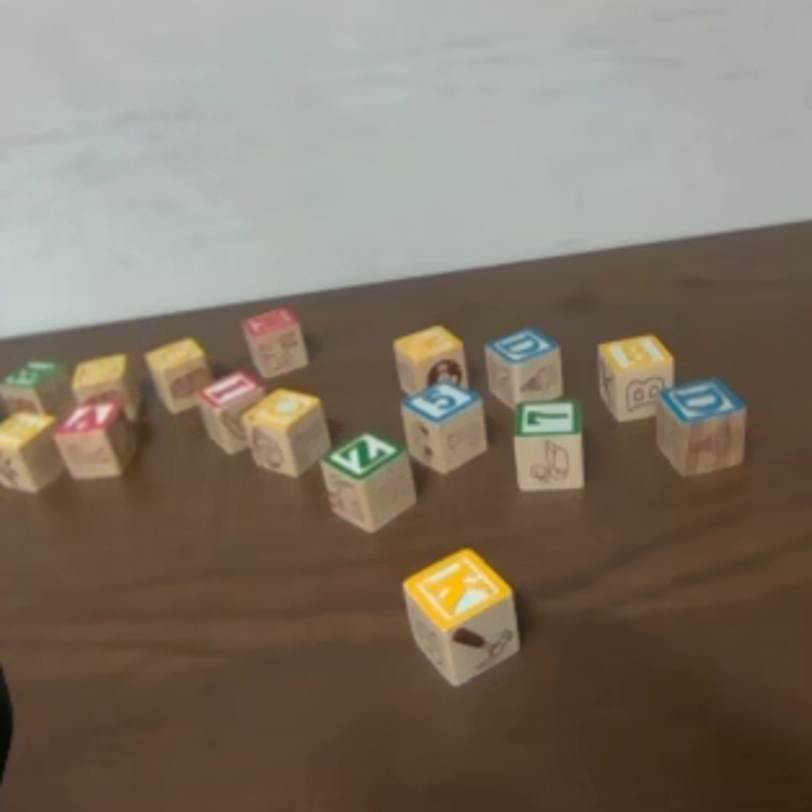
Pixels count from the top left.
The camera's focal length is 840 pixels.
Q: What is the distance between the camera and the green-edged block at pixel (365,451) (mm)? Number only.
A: 382
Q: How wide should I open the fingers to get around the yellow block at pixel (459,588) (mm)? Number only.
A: 28
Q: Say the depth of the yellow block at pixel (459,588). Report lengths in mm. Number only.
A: 302
